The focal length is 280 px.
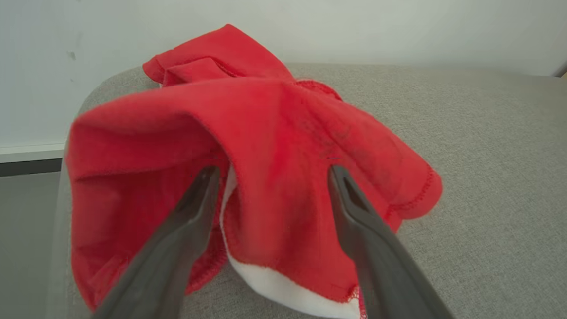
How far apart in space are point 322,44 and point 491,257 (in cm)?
37.5

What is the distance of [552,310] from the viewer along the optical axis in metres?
0.159

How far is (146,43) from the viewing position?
0.371m

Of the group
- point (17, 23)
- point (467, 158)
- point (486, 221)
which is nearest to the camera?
point (486, 221)

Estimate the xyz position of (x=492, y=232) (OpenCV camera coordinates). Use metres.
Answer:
(0.149, 0.052, 0.188)

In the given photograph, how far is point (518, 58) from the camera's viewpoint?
1.893ft

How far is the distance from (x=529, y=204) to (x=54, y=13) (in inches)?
20.84

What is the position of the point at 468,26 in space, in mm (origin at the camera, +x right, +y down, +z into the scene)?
(328, -236, 476)

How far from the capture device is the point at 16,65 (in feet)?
1.132

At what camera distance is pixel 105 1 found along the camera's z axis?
321 millimetres

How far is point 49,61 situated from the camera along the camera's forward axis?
1.164ft

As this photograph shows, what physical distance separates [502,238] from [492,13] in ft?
1.535

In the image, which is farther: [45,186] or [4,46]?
[45,186]

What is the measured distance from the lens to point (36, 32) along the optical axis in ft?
1.060

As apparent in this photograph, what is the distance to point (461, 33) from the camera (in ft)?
1.594

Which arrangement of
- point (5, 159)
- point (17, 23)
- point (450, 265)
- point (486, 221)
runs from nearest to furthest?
point (450, 265) < point (486, 221) < point (17, 23) < point (5, 159)

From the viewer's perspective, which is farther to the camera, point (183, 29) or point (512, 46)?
point (512, 46)

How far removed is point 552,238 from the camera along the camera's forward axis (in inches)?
7.75

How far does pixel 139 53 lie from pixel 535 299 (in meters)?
0.485

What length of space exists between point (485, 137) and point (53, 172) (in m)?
0.662

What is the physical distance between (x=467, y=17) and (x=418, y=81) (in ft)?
0.888

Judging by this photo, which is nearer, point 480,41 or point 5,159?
point 5,159

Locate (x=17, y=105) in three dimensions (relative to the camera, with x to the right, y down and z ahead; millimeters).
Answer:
(-392, -80, 385)
